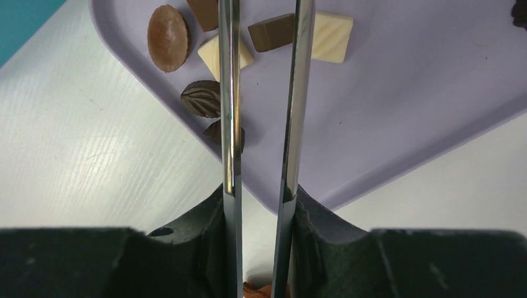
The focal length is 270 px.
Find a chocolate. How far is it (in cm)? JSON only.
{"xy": [271, 32], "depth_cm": 14.5}
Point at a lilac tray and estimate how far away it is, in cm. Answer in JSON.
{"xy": [427, 85], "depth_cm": 16.8}
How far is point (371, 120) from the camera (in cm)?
18.4
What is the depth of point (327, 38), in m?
0.15
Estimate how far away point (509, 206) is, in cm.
20.4
